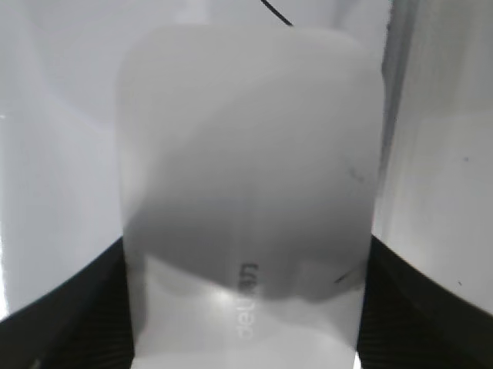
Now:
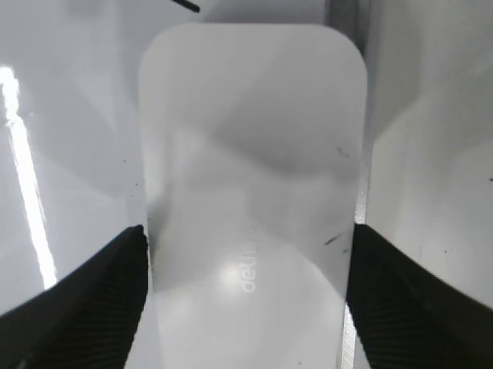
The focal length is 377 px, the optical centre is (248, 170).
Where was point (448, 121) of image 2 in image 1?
[438, 114]
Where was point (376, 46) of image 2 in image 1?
[400, 67]
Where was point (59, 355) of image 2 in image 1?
on the gripper
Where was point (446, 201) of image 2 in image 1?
[436, 164]
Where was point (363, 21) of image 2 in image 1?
[394, 53]
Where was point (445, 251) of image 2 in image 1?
[435, 198]
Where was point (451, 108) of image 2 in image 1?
[440, 106]
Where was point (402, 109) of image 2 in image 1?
[413, 105]
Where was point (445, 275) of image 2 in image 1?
[435, 215]
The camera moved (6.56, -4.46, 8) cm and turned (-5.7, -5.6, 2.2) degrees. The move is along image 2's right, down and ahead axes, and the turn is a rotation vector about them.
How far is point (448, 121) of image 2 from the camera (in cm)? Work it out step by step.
Match in image 1: (438, 114)
Lens distortion: small
Corrected for the turn = (438, 114) rotated by (5.7, 5.6, -2.2) degrees = (488, 62)
Disparity in y = 62 - 121 = -59 px
Pixels from centre = 62 - 170 = -108 px
Depth = (focal length * move down - pixels from centre * move ahead) / disparity = (377 * (-4.46) - (-108) * 8) / (-59) = (-1681.42 - (-864)) / (-59) = -817.42 / (-59) = 13.9 cm
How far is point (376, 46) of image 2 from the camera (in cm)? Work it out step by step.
Match in image 1: (400, 67)
Lens distortion: small
Corrected for the turn = (400, 67) rotated by (5.7, 5.6, -2.2) degrees = (446, 12)
Disparity in x = 446 - 376 = 70 px
Pixels from centre = 446 - 248 = 198 px
Depth = (focal length * move right - pixels from centre * move ahead) / disparity = (377 * 6.56 - 198 * 8) / 70 = (2473.12 - 1584) / 70 = 889.12 / 70 = 12.7 cm
